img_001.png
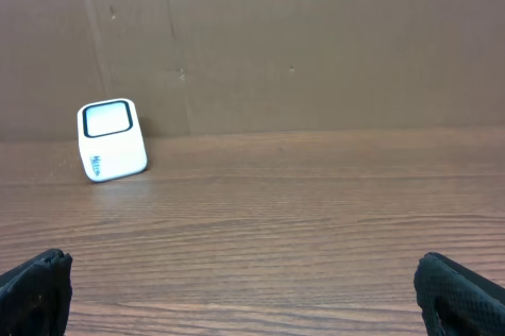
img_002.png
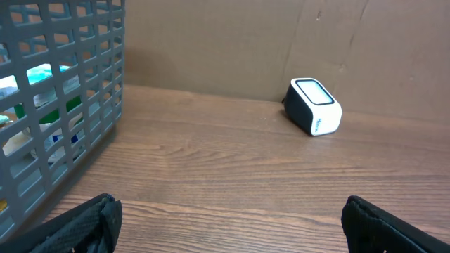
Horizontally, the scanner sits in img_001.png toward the left.
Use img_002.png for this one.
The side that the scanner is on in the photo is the right.
